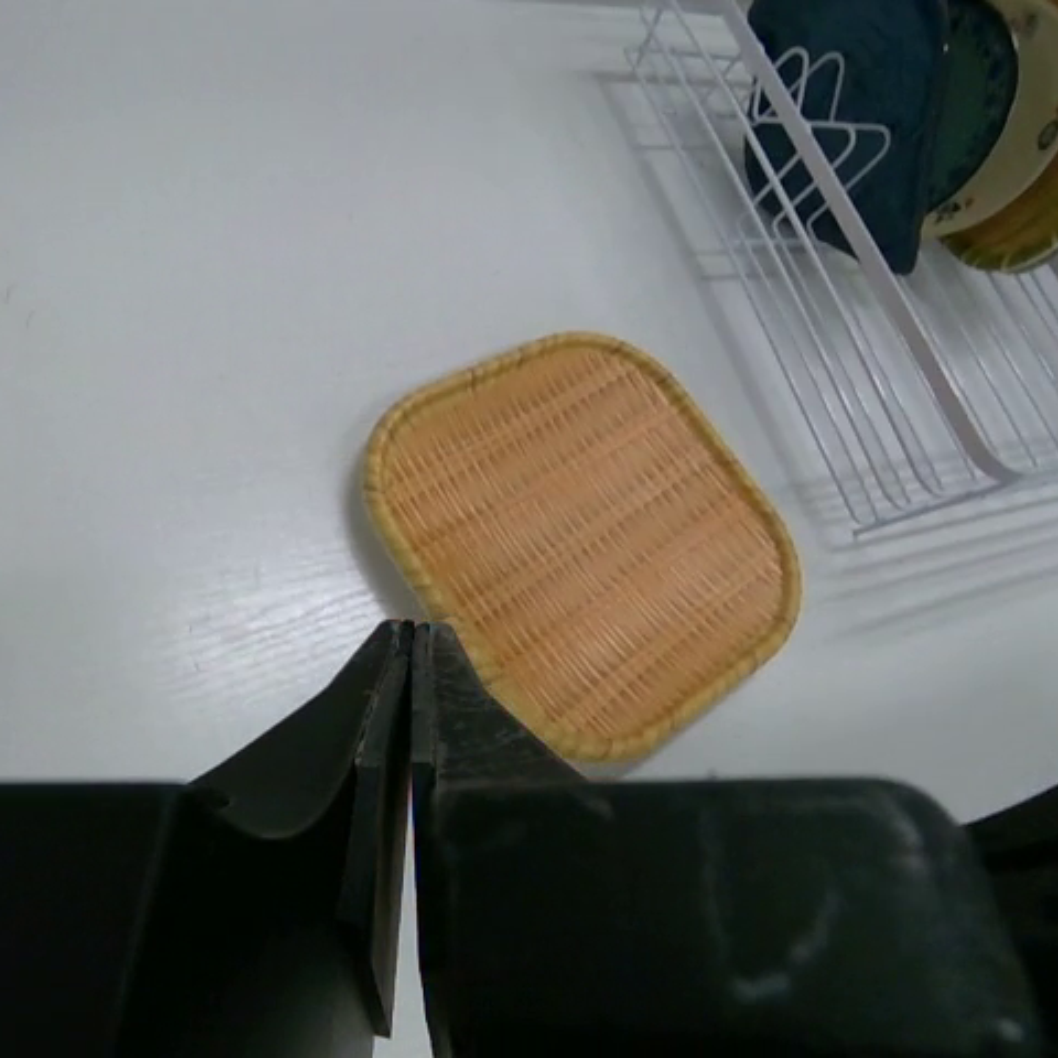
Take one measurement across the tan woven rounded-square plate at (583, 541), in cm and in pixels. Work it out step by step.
Physical size ~ 19.7 cm
Edge pixels: (457, 373), (711, 703)
Apparent size = sqrt((711 - 457)**2 + (703 - 373)**2) = 416 px
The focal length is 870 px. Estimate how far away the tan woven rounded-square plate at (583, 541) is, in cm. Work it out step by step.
Distance from the camera = focal length * physical size / apparent size = 870 * 19.7 / 416 = 41.2 cm
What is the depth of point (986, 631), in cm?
49.5
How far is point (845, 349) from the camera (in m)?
0.559
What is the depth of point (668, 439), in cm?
46.0
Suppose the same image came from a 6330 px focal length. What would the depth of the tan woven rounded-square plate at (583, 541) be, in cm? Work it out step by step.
Distance from the camera = focal length * physical size / apparent size = 6330 * 19.7 / 416 = 299.8 cm
